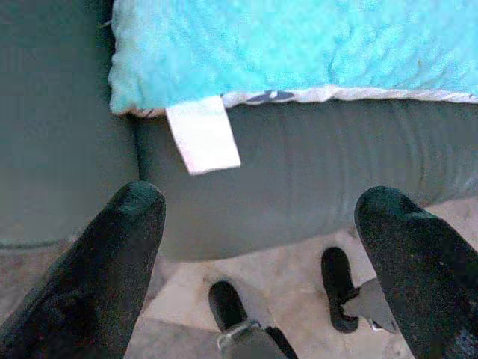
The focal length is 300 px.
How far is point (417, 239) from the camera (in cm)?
7.0
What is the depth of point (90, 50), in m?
0.220
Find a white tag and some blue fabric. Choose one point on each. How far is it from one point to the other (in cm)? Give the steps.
White tag: at (199, 125), depth ~ 24.2 cm
Blue fabric: at (184, 50), depth ~ 21.6 cm
Difference in the image plane ~ 4.9 cm
Depth difference = 24.2 - 21.6 = 2.6 cm
Straight-line distance = sqrt(difference in the image plane**2 + depth difference**2) = sqrt(4.9**2 + 2.6**2) = 5.5 cm
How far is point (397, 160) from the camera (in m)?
0.325
